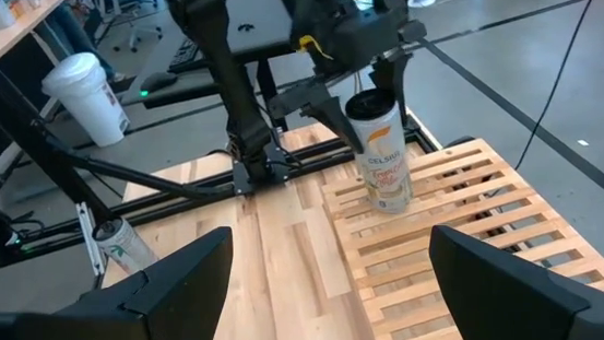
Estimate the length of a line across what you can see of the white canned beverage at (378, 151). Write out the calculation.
Actual size ≈ 5.8 cm
Opposite edges: (355, 156), (405, 147)
Apparent size = √((405 − 355)² + (156 − 147)²) = 51 px
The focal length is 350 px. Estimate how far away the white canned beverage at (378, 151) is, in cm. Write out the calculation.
Depth = focal length × actual size / apparent size = 350 × 5.8 / 51 = 39.8 cm
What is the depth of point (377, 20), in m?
0.304
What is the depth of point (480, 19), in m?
3.049
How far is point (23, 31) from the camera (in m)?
2.074
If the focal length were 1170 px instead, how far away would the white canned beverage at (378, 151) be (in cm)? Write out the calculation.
Depth = focal length × actual size / apparent size = 1170 × 5.8 / 51 = 133.1 cm
